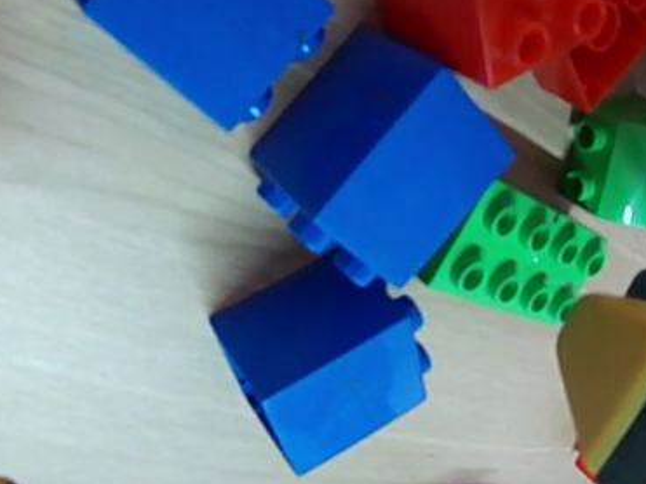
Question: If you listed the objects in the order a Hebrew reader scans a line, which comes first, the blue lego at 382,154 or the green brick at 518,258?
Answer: the green brick

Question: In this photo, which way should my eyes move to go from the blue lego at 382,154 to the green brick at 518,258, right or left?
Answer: right

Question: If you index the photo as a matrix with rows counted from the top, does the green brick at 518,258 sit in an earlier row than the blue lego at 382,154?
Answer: no

